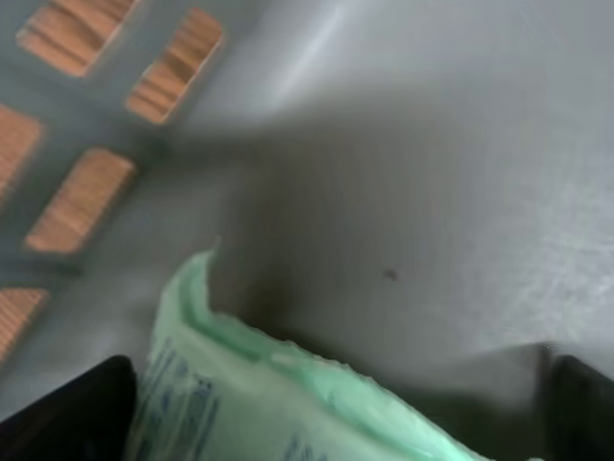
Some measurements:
end effector tip to the teal pack at (x=254, y=410) distance = 1.9 centimeters.
